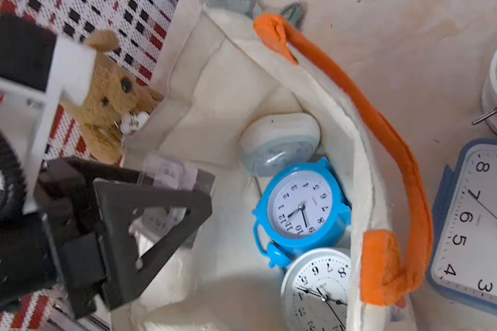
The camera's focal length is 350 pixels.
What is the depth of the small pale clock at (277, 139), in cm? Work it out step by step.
Real span ≈ 6.8 cm
Edge pixels: (267, 116), (290, 166)
Apparent span = √((290 - 267)² + (166 - 116)²) = 55 px
Distance from the camera = focal length · real span / apparent span = 350 · 6.8 / 55 = 43.3 cm
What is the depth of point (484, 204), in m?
0.333
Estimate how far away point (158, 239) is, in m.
0.228
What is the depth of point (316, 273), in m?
0.391
